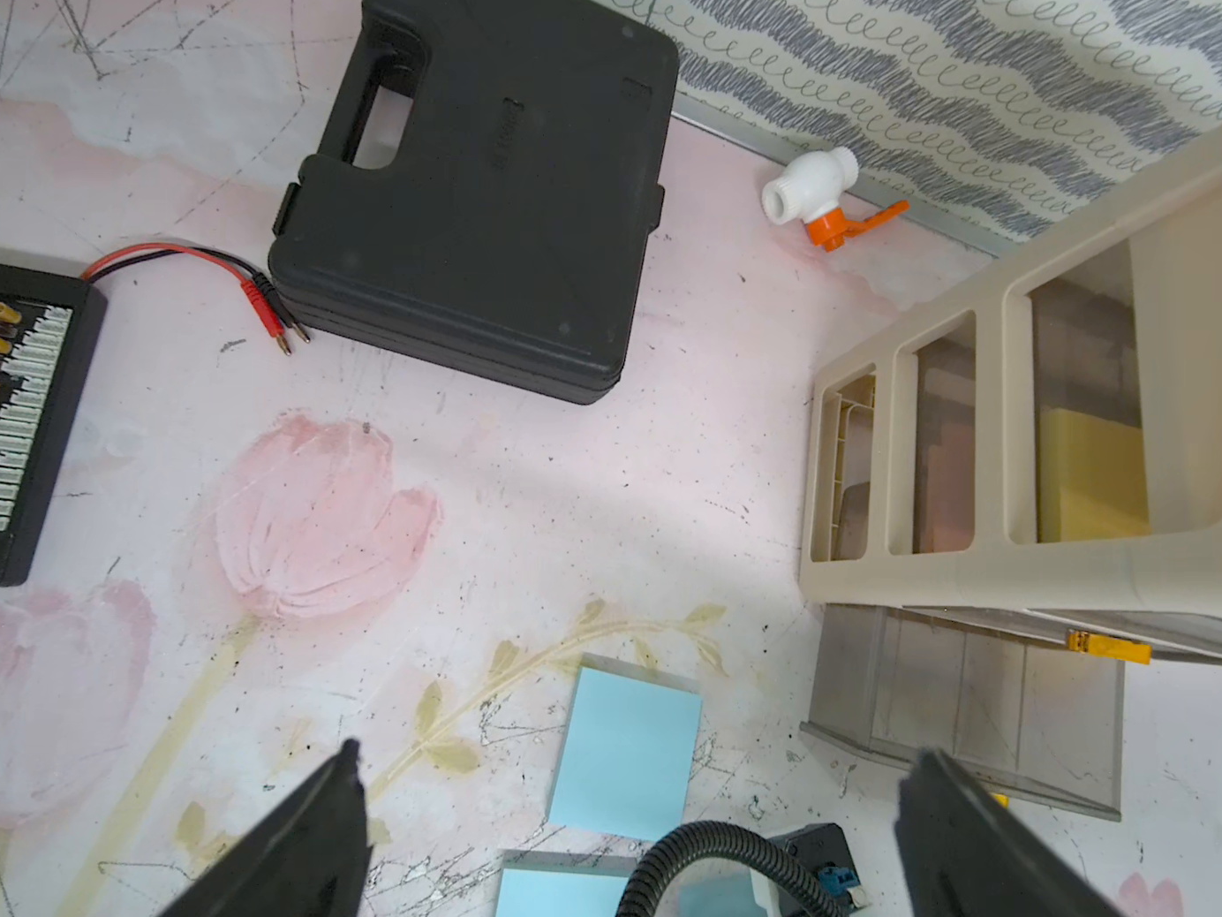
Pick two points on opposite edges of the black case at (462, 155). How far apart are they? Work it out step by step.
True span ≈ 19.1 cm
Endpoints: (330, 117), (658, 212)
Apparent span = sqrt((658 - 330)^2 + (212 - 117)^2) = 341 px
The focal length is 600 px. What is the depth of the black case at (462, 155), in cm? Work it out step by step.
Depth = focal length * true span / apparent span = 600 * 19.1 / 341 = 33.6 cm
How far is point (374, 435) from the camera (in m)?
0.34
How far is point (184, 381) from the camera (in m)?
0.32
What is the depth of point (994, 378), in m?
0.27
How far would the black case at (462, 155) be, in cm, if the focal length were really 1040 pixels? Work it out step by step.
Depth = focal length * true span / apparent span = 1040 * 19.1 / 341 = 58.3 cm
